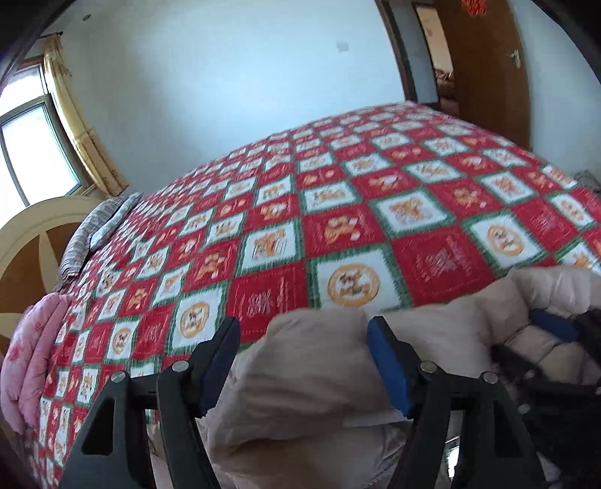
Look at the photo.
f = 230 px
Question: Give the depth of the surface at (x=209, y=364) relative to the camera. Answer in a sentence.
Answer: The image puts the surface at (x=209, y=364) at a depth of 7.1 centimeters.

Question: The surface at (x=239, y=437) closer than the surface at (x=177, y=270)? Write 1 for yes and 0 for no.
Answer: 1

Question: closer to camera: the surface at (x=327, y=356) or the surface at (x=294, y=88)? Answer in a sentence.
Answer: Of the surface at (x=327, y=356) and the surface at (x=294, y=88), the shallower in depth is the surface at (x=327, y=356).

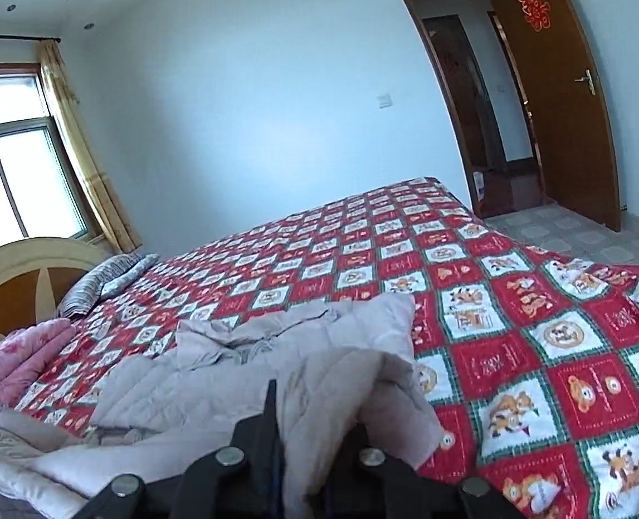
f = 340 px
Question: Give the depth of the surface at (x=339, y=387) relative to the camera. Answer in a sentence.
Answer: The image puts the surface at (x=339, y=387) at a depth of 9.2 centimeters.

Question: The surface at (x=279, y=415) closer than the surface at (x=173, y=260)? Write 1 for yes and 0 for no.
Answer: 1

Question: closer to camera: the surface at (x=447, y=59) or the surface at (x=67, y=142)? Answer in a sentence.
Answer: Of the surface at (x=447, y=59) and the surface at (x=67, y=142), the shallower in depth is the surface at (x=67, y=142).

